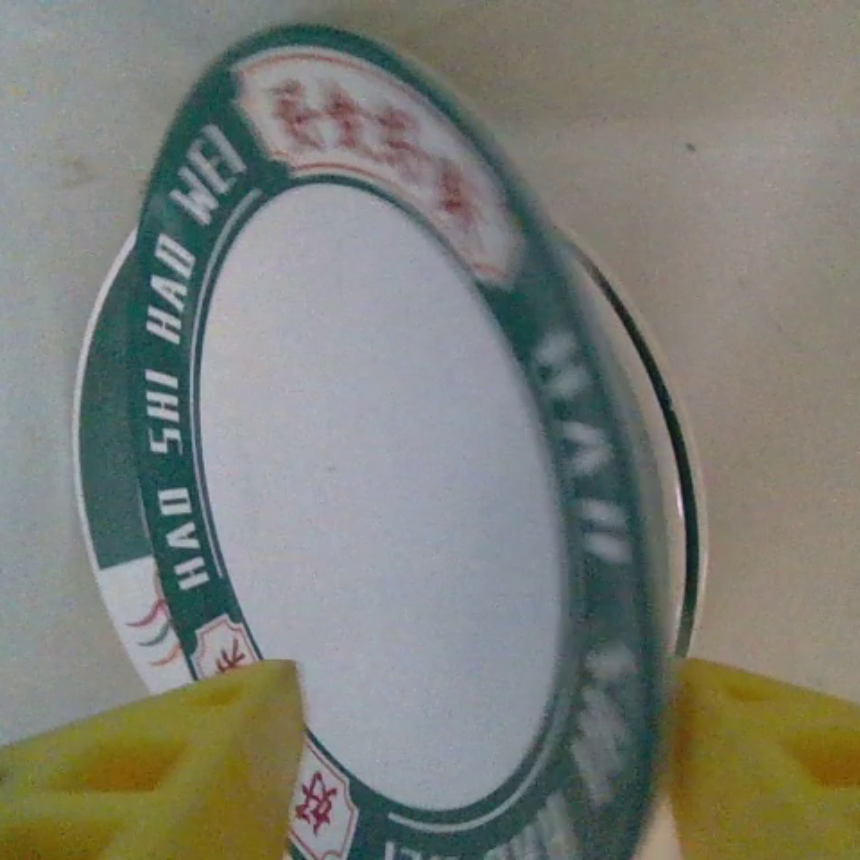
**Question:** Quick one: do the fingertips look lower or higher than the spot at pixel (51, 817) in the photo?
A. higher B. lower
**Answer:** A. higher

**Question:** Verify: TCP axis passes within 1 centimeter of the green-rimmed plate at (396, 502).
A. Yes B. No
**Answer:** B. No

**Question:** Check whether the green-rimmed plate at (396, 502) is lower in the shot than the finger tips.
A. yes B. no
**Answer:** B. no

